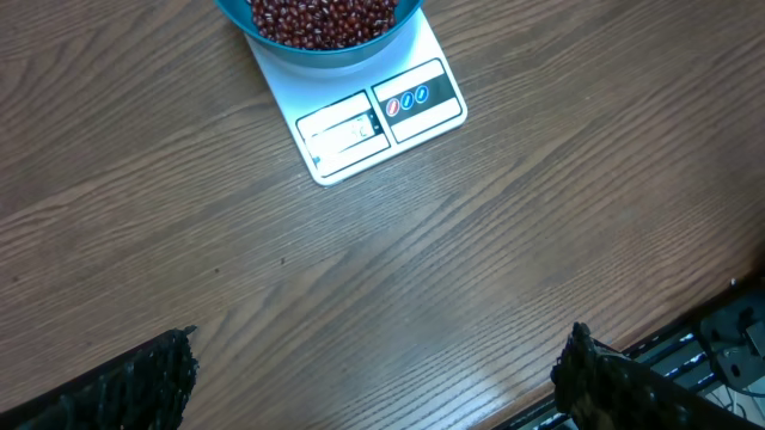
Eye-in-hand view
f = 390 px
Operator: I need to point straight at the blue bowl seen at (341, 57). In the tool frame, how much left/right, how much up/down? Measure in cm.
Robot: 3.1 cm left / 5.2 cm up.
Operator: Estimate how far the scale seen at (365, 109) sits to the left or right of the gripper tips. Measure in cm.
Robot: 1.6 cm left.
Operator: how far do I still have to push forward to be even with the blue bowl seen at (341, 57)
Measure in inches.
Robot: Roughly 9.2 in.
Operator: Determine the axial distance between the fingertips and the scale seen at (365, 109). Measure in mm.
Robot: Roughly 276 mm.
